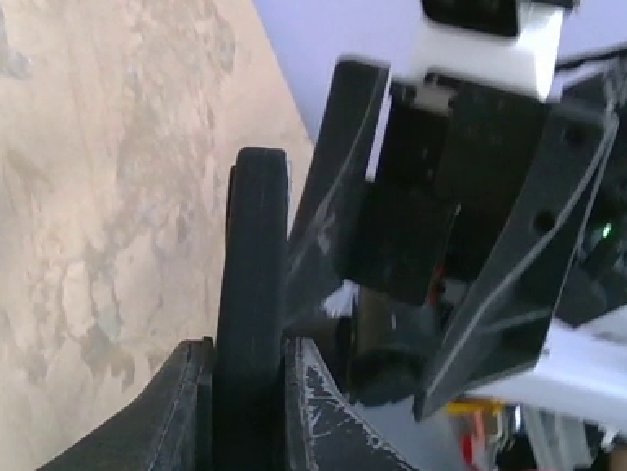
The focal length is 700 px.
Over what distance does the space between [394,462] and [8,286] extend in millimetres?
315

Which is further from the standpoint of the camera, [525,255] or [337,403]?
[525,255]

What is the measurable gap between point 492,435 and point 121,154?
807mm

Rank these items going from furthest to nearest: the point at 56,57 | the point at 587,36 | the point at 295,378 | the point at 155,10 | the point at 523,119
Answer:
the point at 587,36 → the point at 155,10 → the point at 56,57 → the point at 523,119 → the point at 295,378

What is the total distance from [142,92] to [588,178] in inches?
13.10

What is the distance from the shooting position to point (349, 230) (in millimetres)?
301

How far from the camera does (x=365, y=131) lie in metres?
0.284

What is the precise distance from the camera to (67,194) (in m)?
0.403

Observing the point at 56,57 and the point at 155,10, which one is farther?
the point at 155,10

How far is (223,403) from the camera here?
116mm

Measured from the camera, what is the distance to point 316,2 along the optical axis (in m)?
0.705

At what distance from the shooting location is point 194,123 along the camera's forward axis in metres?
0.545

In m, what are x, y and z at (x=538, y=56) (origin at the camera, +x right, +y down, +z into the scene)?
(0.086, -0.069, 0.272)

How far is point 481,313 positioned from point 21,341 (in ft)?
0.772

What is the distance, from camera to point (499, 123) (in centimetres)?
27.5

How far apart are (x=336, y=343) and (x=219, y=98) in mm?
226

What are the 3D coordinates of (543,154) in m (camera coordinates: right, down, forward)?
(0.082, -0.029, 0.252)

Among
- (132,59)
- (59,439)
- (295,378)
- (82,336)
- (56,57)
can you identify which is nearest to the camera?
(295,378)

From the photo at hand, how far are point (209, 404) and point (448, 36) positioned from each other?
0.218 meters

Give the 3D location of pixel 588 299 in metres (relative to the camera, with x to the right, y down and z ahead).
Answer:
(0.146, 0.034, 0.377)

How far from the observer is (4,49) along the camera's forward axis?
381mm

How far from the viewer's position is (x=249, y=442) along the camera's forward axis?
0.116 metres

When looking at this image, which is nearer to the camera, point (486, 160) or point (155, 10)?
point (486, 160)
